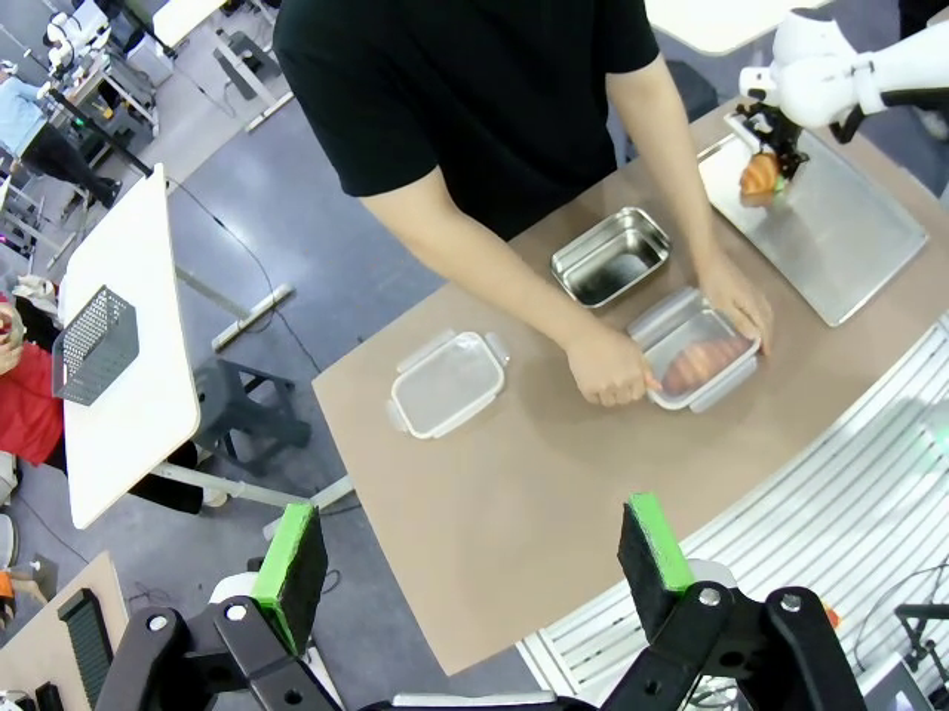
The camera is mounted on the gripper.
closest to lens, the tray located at 614,255 or the bread located at 700,362 = bread
the lid located at 452,378 size along longest axis (cm) = 22.9
estimated depth of the lid located at 452,378 (cm) = 91.1
